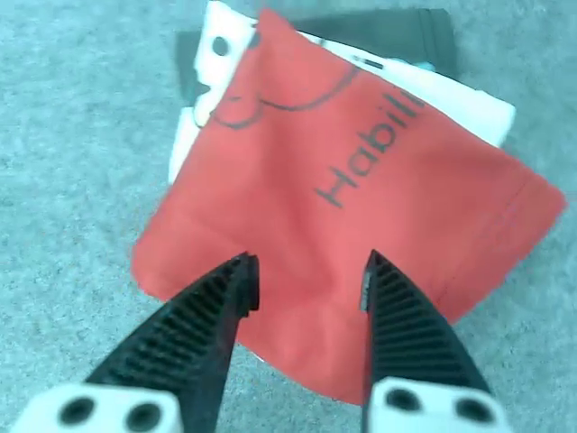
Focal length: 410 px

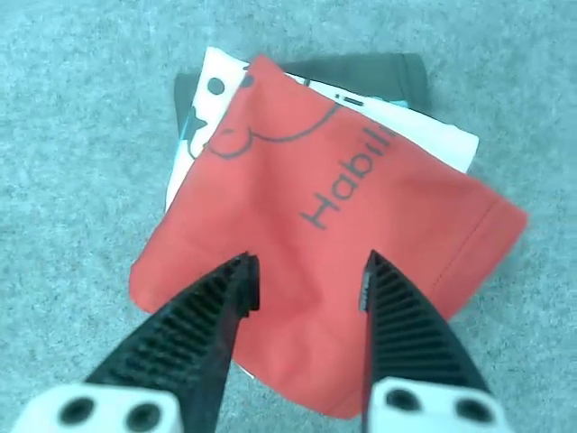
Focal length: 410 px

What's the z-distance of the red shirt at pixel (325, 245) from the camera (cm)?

21.4 centimeters.

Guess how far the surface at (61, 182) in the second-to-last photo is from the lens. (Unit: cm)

26.8 centimeters.

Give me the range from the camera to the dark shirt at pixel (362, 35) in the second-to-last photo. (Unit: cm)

24.6 centimeters.

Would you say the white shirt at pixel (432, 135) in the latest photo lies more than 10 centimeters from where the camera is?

Yes.

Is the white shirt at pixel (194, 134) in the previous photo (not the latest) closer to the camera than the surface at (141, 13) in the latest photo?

Yes.

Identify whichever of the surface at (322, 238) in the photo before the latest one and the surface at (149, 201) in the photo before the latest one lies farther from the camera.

The surface at (149, 201) in the photo before the latest one.

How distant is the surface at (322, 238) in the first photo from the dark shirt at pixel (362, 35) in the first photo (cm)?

13.0 centimeters.

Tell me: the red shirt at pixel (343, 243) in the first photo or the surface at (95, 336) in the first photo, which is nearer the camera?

The red shirt at pixel (343, 243) in the first photo.

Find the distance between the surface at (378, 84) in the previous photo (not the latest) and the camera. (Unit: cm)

19.9 centimeters.

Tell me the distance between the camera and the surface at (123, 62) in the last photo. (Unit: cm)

28.3 centimeters.

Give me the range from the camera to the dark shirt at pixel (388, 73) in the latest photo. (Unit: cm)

27.6 centimeters.

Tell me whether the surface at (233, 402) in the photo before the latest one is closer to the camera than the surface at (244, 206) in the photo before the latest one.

No.

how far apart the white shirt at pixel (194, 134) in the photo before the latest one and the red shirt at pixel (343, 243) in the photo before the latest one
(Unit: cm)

9.8 centimeters.

